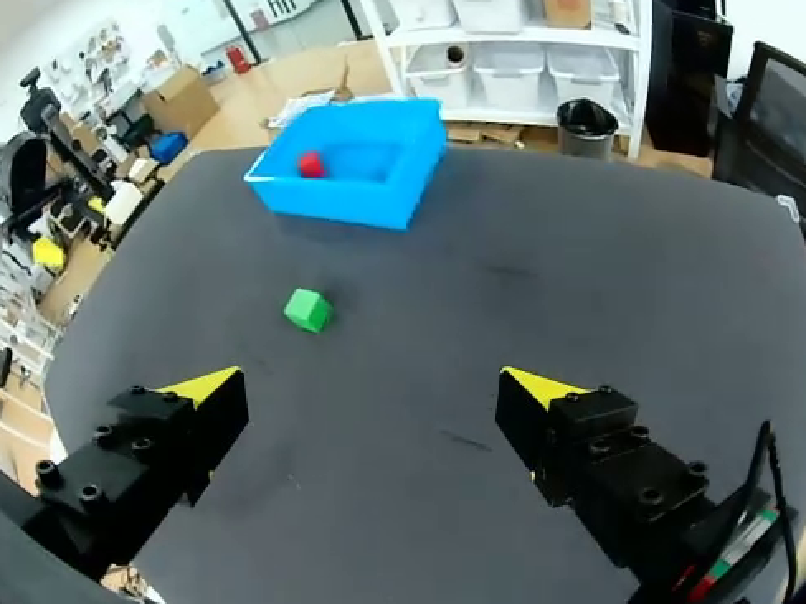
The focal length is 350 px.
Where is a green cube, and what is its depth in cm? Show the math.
Location: (309, 311)
Edges: (289, 300), (327, 319)
Size in pixels = sqrt((327 - 289)^2 + (319 - 300)^2) = 42 px
Real size: about 4.2 cm
Depth = focal length * real size / size in pixels = 350 * 4.2 / 42 = 35.0 cm
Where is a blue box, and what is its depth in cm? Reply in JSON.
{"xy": [382, 147], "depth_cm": 49.3}
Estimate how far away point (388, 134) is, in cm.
48.1
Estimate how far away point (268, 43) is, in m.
3.37
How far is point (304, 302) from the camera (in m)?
0.33
